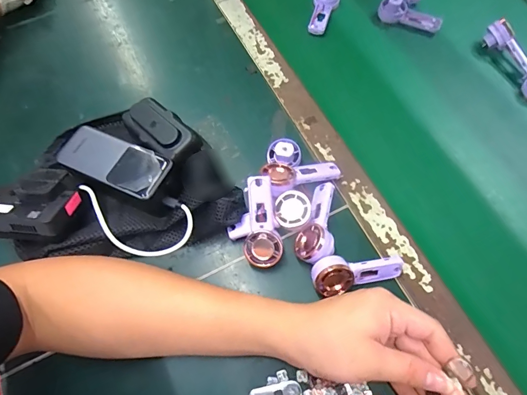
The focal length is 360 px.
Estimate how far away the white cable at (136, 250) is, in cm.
38.7
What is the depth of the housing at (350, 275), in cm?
36.8
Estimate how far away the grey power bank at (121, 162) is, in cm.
38.9
